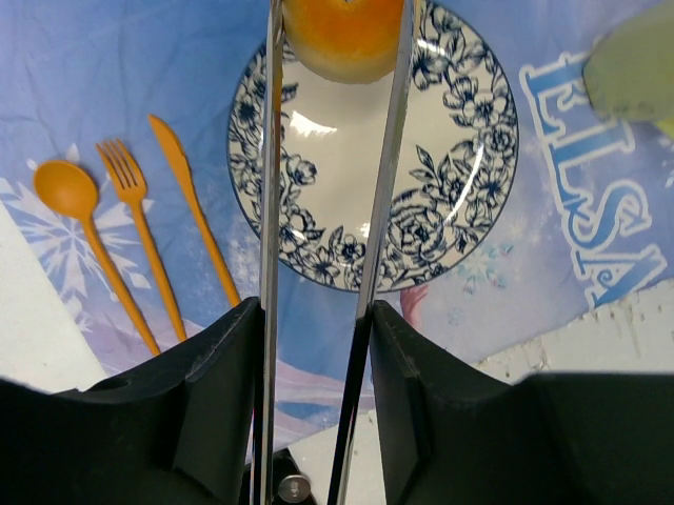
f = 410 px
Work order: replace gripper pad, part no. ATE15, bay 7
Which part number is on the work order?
ATE15
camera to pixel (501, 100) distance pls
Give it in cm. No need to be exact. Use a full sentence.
The estimated depth of pixel (501, 100) from the camera is 30 centimeters.
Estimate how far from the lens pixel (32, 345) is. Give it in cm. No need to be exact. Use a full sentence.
Pixel (32, 345) lies at roughly 33 centimeters from the camera.
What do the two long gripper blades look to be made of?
They look like shiny metal.
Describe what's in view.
A gripper with two long blades is over a place setting on a blue mat, with a floral-rimmed plate, a spoon, fork and knife to the left, and a round orange-yellow object between the blades.
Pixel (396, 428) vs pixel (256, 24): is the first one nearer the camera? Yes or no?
Yes
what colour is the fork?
Orange
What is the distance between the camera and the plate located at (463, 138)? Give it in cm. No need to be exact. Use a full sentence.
The plate located at (463, 138) sits 32 centimeters from the camera.
